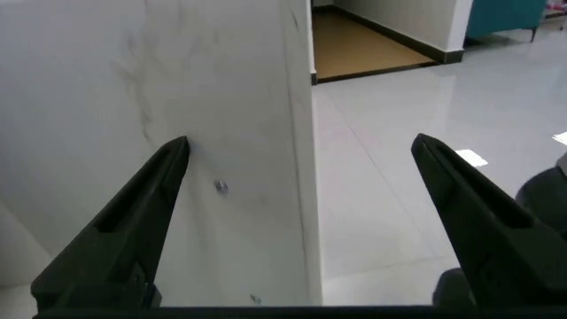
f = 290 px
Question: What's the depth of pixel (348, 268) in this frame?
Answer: About 79.7 cm

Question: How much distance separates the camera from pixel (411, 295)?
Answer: About 72.2 cm

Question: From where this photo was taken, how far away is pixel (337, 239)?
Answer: About 88.3 cm

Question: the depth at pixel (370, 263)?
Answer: About 79.5 cm

